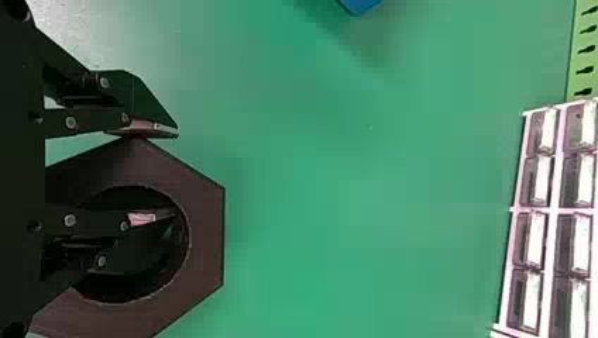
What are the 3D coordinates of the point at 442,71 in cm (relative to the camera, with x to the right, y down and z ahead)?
(16.5, -11.8, 35.2)

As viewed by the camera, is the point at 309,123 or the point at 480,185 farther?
the point at 480,185

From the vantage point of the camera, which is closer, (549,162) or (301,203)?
(301,203)

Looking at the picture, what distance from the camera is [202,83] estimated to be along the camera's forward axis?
0.653 ft

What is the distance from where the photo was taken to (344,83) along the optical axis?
26.7 cm

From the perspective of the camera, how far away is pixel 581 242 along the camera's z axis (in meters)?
0.350

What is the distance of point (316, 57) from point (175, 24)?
0.361 ft

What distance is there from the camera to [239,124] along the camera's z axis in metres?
0.212

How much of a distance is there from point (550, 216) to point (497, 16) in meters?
0.294

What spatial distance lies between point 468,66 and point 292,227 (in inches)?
12.79

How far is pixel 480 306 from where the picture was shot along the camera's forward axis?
372mm

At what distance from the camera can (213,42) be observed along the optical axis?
0.204 meters

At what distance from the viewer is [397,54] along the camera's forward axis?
1.010 ft

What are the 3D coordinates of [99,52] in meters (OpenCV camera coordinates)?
(-0.112, -0.067, 0.168)

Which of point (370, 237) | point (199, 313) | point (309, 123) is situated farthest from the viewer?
point (370, 237)

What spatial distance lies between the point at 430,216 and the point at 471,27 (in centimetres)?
26.5

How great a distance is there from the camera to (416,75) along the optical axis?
12.77 inches

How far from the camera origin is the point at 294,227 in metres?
0.233

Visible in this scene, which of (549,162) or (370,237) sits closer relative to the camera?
(370,237)

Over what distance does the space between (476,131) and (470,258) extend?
16.0cm

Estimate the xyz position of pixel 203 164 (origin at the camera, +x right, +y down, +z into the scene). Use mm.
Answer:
(-62, -5, 197)

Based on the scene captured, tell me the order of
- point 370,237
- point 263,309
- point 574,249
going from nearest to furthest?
1. point 263,309
2. point 370,237
3. point 574,249

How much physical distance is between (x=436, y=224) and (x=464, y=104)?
159 millimetres
